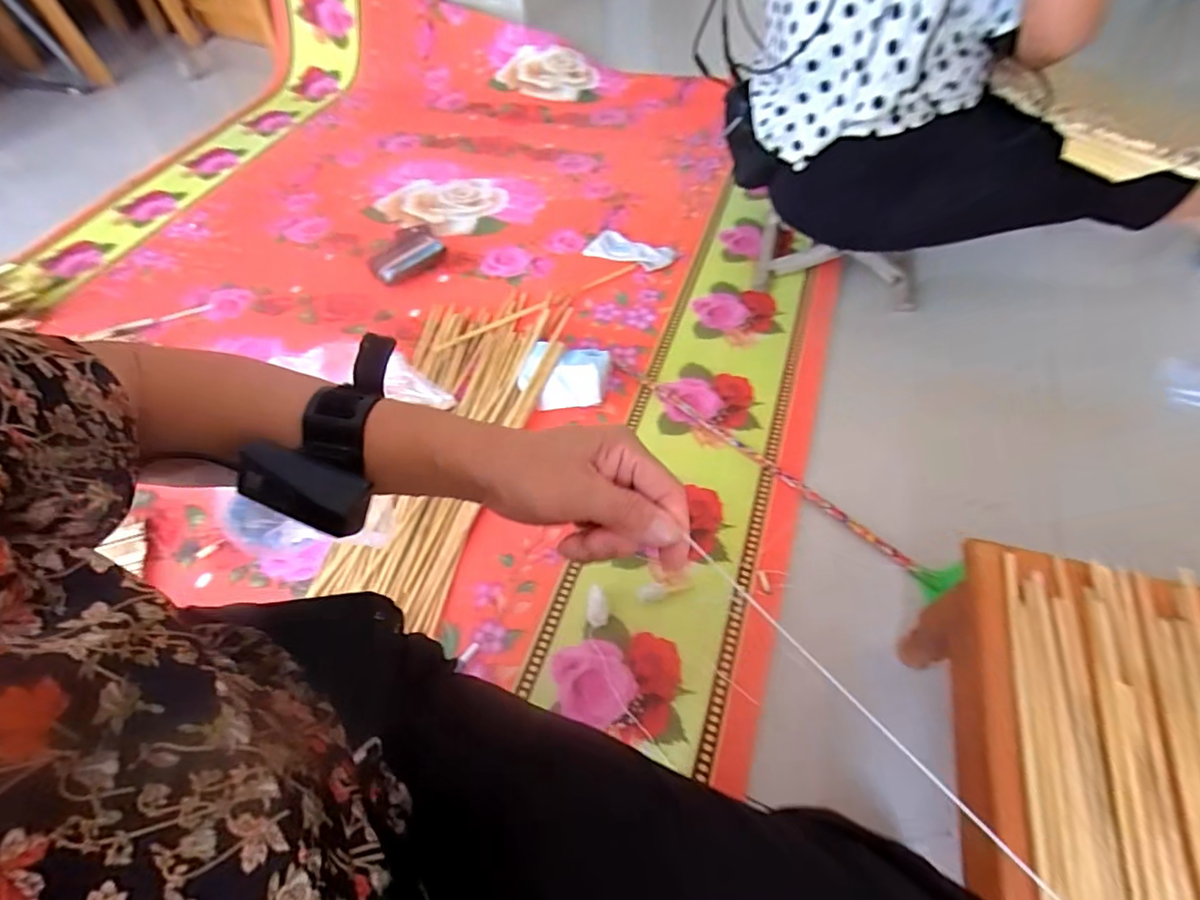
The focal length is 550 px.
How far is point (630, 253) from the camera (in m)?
1.144
